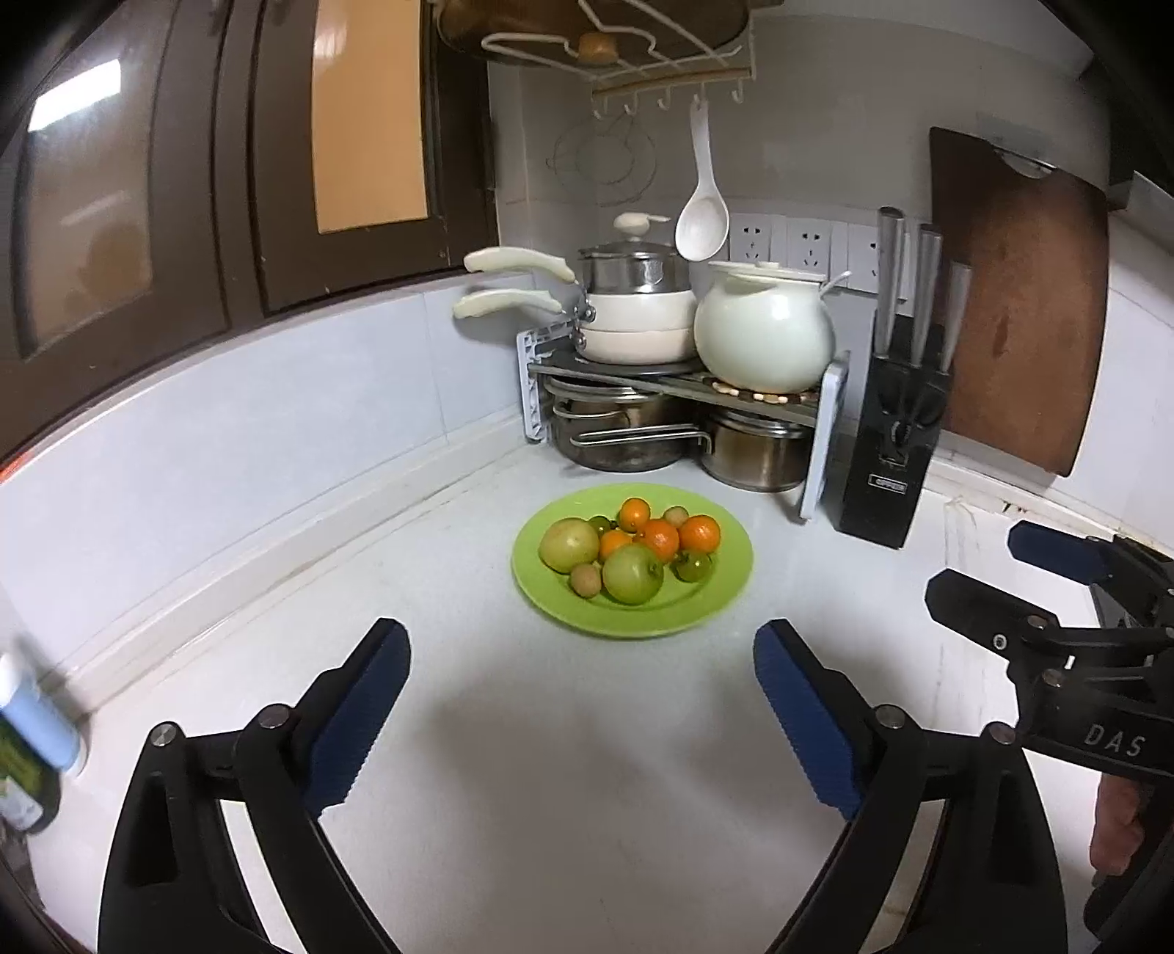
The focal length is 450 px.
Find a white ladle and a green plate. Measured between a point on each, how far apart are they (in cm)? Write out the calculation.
White ladle: at (703, 223), depth ≈ 45.1 cm
Green plate: at (679, 607), depth ≈ 35.0 cm
Difference in the image plane ≈ 41.9 cm
Depth difference = 45.1 − 35.0 = 10.1 cm
Straight-line distance = √(difference in the image plane² + depth difference²) = √(41.9² + 10.1²) = 43.1 cm
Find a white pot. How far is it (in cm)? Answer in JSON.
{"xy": [764, 332], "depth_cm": 38.3}
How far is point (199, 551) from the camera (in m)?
0.333
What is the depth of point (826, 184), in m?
0.412
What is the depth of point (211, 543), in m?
0.344
